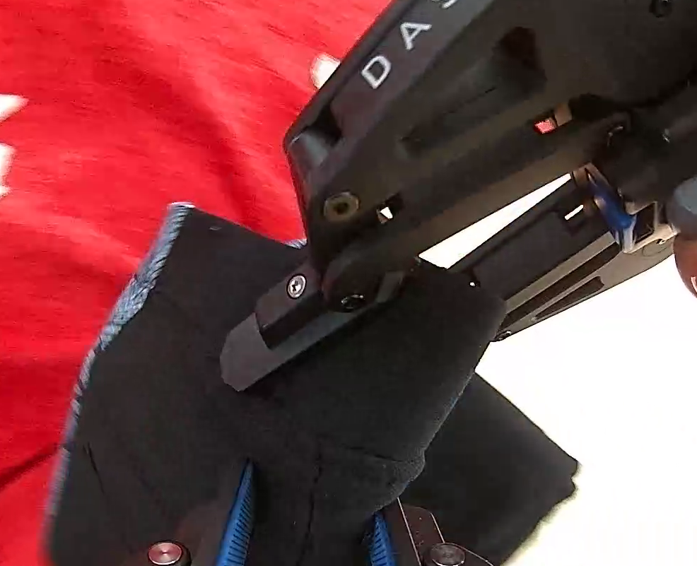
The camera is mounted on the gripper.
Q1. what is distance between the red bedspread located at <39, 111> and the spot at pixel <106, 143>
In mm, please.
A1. 65 millimetres

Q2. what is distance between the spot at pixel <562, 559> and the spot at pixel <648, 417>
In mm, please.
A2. 122 millimetres

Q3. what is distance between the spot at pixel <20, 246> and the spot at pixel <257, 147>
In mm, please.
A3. 198 millimetres

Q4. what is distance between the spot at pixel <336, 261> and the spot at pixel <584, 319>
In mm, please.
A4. 310 millimetres

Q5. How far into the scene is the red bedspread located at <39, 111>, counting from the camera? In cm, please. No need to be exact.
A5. 25 centimetres

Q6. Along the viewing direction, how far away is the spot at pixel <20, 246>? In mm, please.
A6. 251 millimetres

